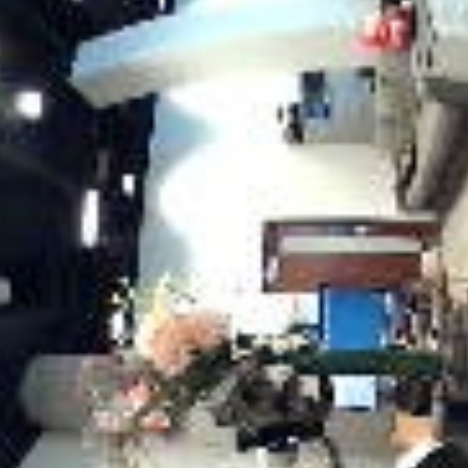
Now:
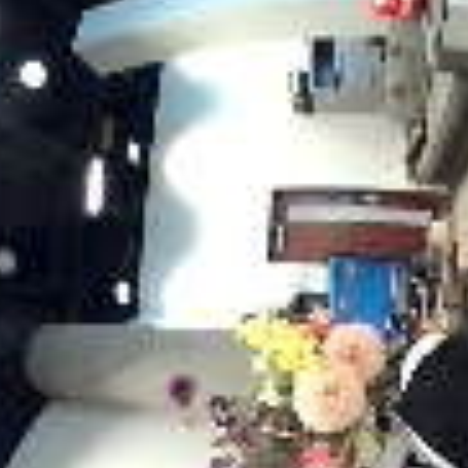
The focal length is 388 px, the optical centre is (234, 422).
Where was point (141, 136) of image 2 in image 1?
[136, 167]
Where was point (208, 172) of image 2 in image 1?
[202, 203]
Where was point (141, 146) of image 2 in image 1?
[136, 178]
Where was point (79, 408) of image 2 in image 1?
[73, 440]
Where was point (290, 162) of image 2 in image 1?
[283, 193]
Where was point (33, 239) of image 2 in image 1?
[29, 270]
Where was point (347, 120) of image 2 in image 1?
[337, 151]
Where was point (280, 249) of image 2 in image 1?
[274, 280]
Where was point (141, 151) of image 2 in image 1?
[136, 183]
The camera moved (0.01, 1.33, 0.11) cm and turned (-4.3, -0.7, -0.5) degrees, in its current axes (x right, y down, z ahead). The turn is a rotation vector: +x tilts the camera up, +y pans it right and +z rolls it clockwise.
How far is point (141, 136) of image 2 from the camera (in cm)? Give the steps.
Match in image 1: (136, 167)
Lens distortion: too large to triangulate
Estimated depth ≈ 428.6 cm
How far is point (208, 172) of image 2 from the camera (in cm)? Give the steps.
Match in image 1: (202, 203)
Lens distortion: too large to triangulate
Estimated depth ≈ 413.7 cm
